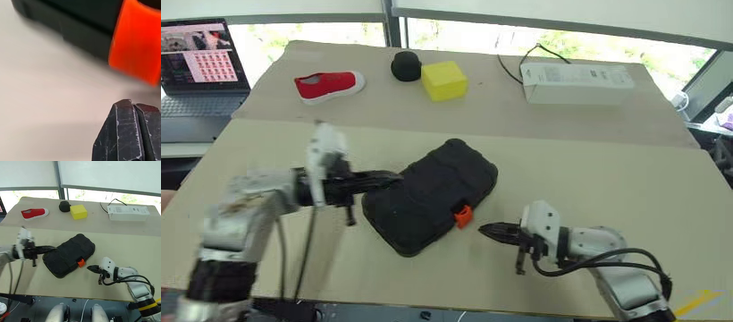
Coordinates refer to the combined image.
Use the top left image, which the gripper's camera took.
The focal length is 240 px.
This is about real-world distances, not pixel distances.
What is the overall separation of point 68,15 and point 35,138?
7.5cm

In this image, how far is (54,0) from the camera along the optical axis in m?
0.148

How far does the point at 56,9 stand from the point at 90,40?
28 mm

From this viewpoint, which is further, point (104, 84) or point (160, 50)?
point (104, 84)

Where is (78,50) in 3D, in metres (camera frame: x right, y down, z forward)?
(-0.001, -0.020, 0.165)

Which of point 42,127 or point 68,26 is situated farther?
point 68,26

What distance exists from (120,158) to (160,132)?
1.6 centimetres

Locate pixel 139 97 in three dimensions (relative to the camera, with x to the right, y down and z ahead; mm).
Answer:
(35, 10, 134)

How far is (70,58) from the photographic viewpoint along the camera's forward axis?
0.525ft

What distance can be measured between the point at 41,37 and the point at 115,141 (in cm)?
12.3

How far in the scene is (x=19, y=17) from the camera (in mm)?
190

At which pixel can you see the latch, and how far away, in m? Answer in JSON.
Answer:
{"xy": [145, 38], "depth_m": 0.108}

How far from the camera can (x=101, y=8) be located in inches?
4.97

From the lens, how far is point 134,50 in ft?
0.375

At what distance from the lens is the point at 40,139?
12.0 centimetres

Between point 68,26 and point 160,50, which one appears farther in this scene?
point 68,26

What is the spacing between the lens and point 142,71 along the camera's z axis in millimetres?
118

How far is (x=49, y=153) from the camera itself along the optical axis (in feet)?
0.376
